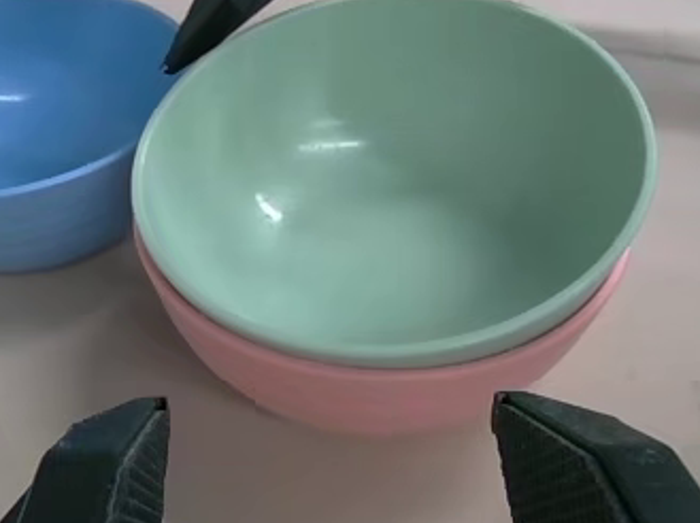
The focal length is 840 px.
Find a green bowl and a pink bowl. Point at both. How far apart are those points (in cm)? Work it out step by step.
Green bowl: pixel (394, 177), depth: about 29.8 cm
Pink bowl: pixel (362, 400), depth: about 20.9 cm
Offset in the image plane: about 7.7 cm
Depth offset = 29.8 - 20.9 = 8.9 cm
Straight-line distance = sqrt(offset in the image plane^2 + depth offset^2) = sqrt(7.7^2 + 8.9^2) = 11.8 cm
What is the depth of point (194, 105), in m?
0.268
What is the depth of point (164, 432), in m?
0.098
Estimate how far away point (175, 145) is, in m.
0.261
